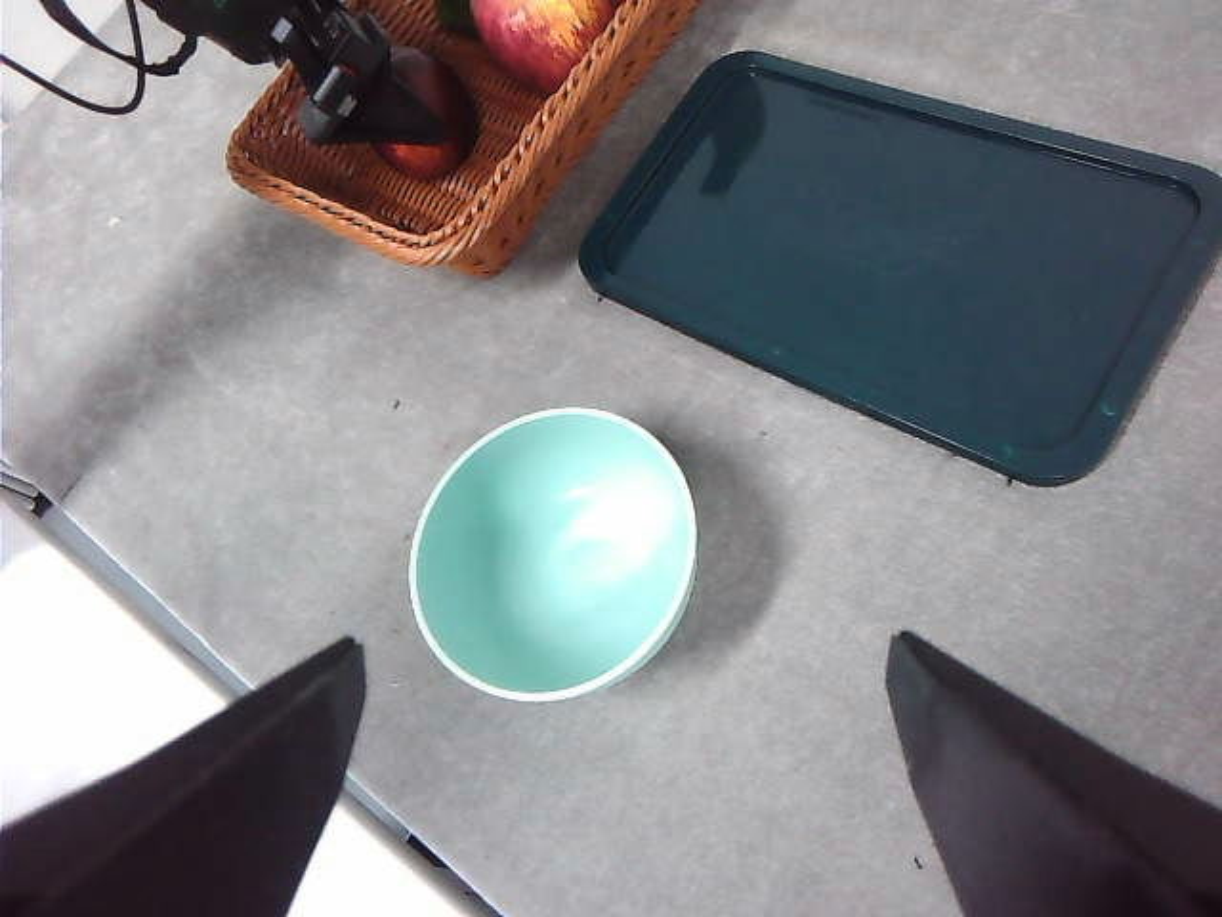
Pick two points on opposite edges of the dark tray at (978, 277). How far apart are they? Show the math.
True size ≈ 26.8 cm
Edge pixels: (663, 129), (1163, 347)
Apparent size = √((1163 - 663)² + (347 - 129)²) = 545 px
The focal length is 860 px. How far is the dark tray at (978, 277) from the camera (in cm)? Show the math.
Distance from the camera = focal length · true size / apparent size = 860 · 26.8 / 545 = 42.3 cm
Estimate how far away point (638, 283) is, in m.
0.440
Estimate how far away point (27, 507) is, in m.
0.513
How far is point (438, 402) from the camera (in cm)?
45.3
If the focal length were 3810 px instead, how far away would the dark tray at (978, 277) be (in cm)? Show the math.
Distance from the camera = focal length · true size / apparent size = 3810 · 26.8 / 545 = 187.4 cm
